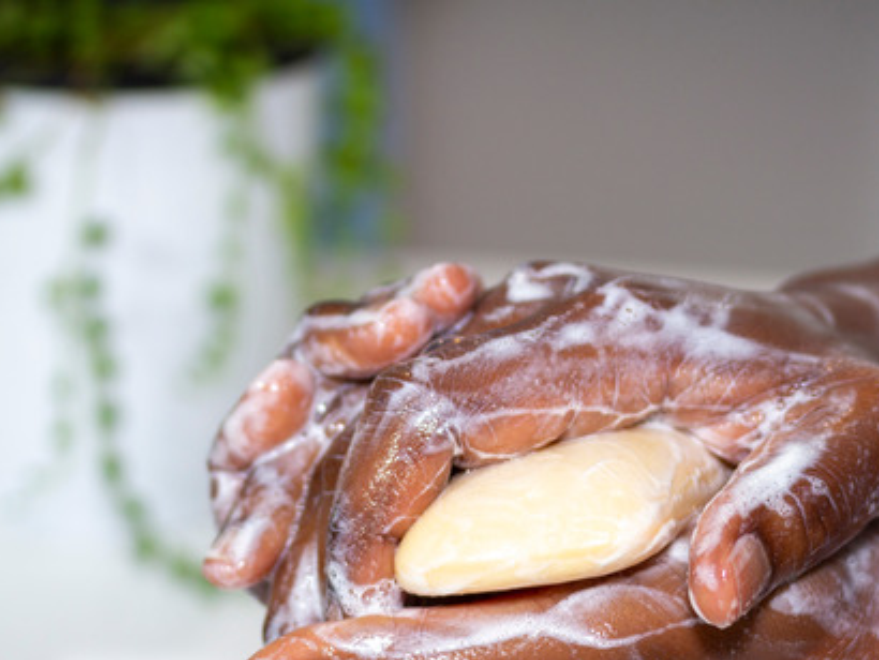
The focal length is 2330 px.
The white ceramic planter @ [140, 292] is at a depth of 29.3 inches.
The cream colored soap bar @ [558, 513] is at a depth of 18.6 inches.
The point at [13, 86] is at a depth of 28.1 inches.
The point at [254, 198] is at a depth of 29.7 inches.
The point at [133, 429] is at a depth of 30.4 inches.
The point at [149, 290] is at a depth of 29.3 inches.
